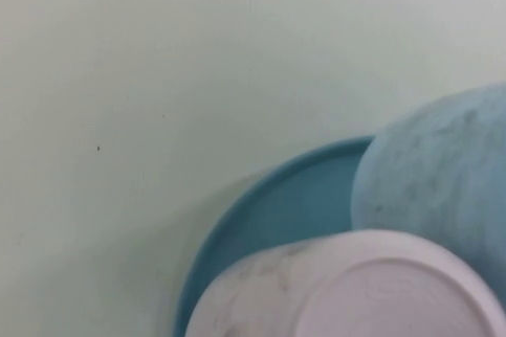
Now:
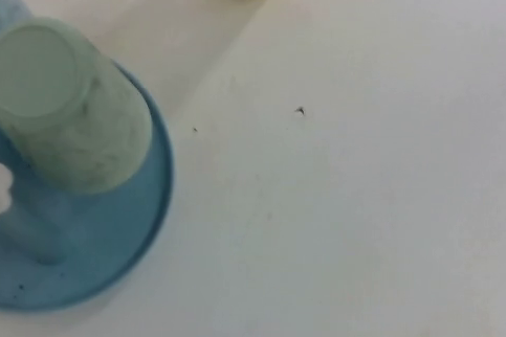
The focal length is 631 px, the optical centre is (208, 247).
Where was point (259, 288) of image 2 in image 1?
out of view
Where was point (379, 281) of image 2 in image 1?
out of view
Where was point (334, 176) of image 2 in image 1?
out of view
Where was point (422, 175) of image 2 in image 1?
out of view
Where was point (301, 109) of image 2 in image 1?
out of view
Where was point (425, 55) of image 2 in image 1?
out of view
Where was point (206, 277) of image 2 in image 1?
out of view
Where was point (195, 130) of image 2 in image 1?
out of view
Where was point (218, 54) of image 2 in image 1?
out of view
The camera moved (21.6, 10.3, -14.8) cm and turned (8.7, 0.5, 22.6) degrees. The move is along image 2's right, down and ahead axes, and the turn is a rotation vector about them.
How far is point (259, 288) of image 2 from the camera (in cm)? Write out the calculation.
Match in image 1: out of view, so can't triangulate
Depth ≈ 41.6 cm
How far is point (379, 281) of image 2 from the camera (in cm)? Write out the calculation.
Match in image 1: out of view, so can't triangulate
Depth ≈ 41.7 cm
